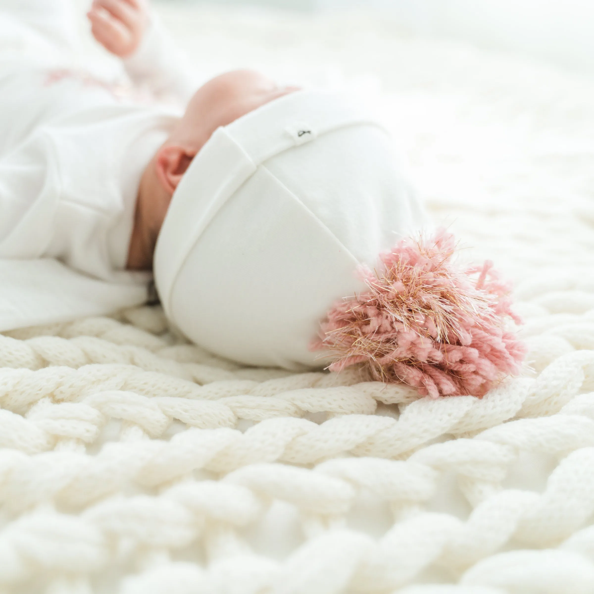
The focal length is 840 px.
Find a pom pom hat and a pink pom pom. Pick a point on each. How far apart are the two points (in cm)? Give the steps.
Pom pom hat: pixel (280, 229), depth ~ 32.8 cm
Pink pom pom: pixel (426, 324), depth ~ 30.8 cm
Gap in the image plane ~ 6.5 cm
Depth gap = 32.8 - 30.8 = 2.0 cm
Straight-line distance = sqrt(gap in the image plane**2 + depth gap**2) = sqrt(6.5**2 + 2.0**2) = 6.8 cm
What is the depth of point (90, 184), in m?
0.377
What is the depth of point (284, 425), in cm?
30.0
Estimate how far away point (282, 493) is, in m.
0.278
